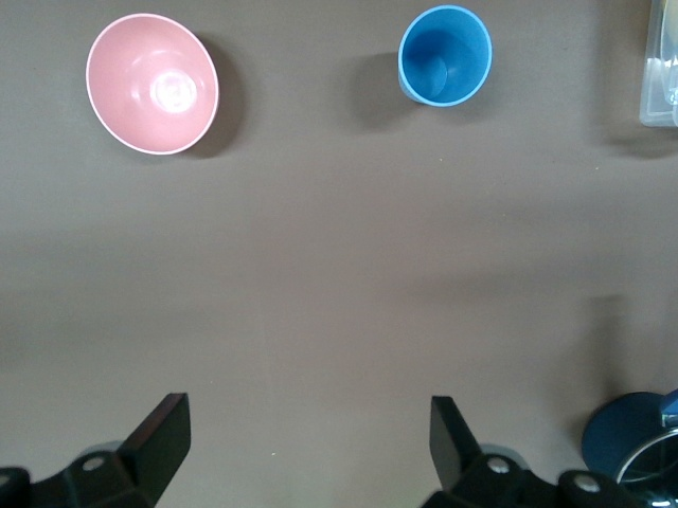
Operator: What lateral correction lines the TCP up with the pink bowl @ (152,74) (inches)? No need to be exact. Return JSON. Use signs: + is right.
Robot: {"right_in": -8}
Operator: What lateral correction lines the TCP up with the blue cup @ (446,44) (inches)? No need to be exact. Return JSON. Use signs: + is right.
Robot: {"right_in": 5}
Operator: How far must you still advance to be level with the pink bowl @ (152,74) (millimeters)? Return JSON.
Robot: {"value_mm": 317}
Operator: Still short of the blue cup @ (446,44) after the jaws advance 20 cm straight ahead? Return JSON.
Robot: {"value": true}
